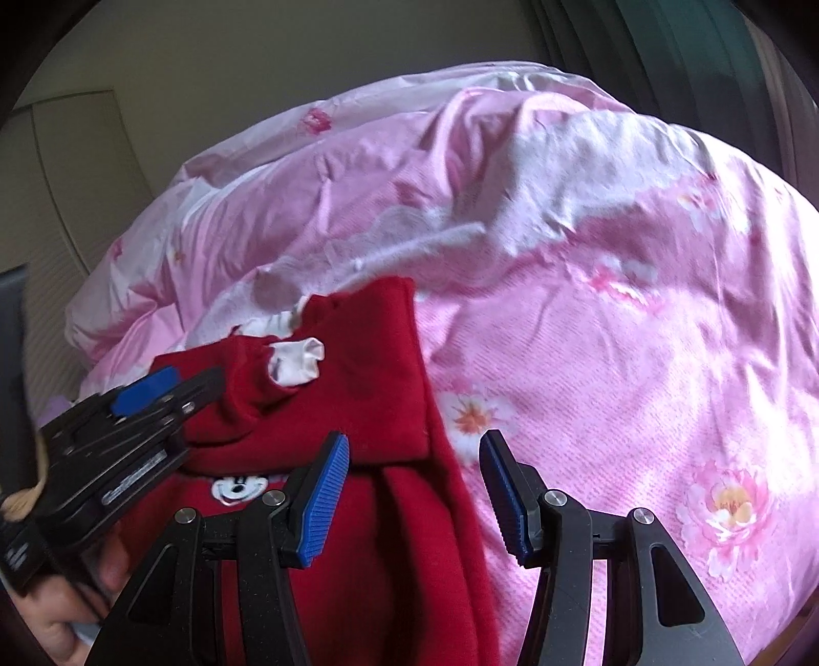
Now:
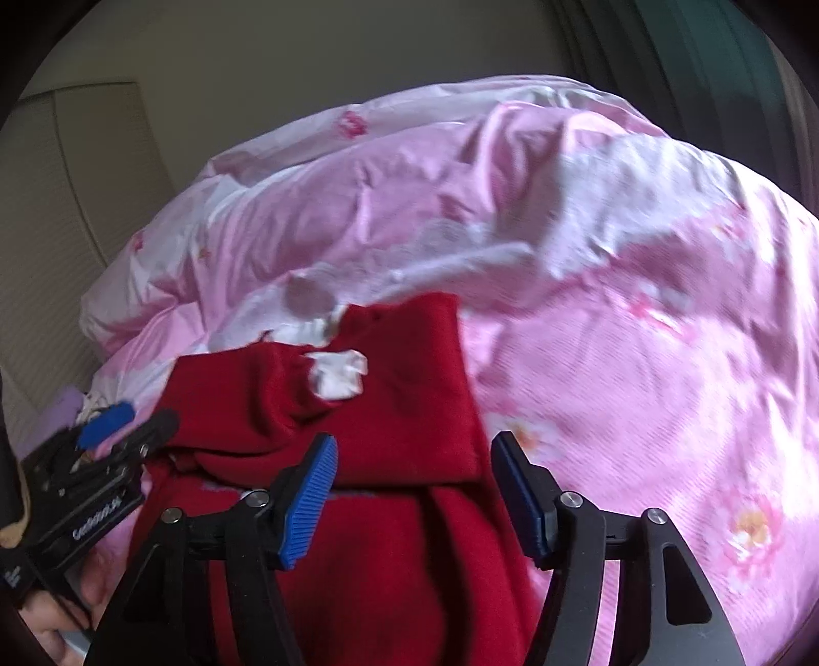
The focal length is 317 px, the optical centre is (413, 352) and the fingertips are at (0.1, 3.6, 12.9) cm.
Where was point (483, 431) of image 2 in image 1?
[437, 409]
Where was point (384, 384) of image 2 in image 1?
[339, 368]
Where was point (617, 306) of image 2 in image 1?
[576, 280]
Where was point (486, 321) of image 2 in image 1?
[443, 303]
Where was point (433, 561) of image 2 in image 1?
[382, 541]
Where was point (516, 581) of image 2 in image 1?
[469, 562]
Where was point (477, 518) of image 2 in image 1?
[429, 498]
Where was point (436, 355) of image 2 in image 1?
[390, 338]
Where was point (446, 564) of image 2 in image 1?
[398, 545]
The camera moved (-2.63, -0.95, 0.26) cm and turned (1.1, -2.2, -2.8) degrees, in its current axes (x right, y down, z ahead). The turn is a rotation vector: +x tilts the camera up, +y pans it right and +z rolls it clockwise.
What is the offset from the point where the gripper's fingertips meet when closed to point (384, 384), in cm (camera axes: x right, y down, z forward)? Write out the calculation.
In image 1: (339, 368)
Lens distortion: small
With the camera's turn undone = (339, 368) rotated by (-1.1, 2.2, 2.8) degrees = (351, 371)
Disparity in x = 351 - 384 = -33 px
Pixels from centre = 351 - 413 = -62 px
Depth = (focal length * move right - pixels from centre * move ahead) / disparity = (317 * (-2.63) - (-62) * 0.26) / (-33) = (-833.71 - (-16.12)) / (-33) = -817.59 / (-33) = 24.8 cm
Right of the camera = (x - centre x) * depth / focal length = (384 - 413) * 24.8 / 317 = -2.3 cm
Down from the camera = (y - centre y) * depth / focal length = (384 - 352) * 24.8 / 317 = 2.5 cm
Offset = (right, down, depth) - fingertips = (-2.3, 2.5, 24.8) - (0.1, 3.6, 12.9) = (-2.4, -1.1, 11.9) cm
Would the fingertips close on that exact spot? no
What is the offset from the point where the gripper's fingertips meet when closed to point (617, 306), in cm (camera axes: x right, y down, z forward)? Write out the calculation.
In image 1: (576, 280)
Lens distortion: too large to triangulate
Estimated depth ~ 23.5 cm
Right of the camera ~ 17.9 cm
Down from the camera ~ -4.0 cm
Offset = (right, down, depth) - fingertips = (17.9, -4.0, 23.5) - (0.1, 3.6, 12.9) = (17.8, -7.6, 10.6) cm
Would the fingertips close on that exact spot? no
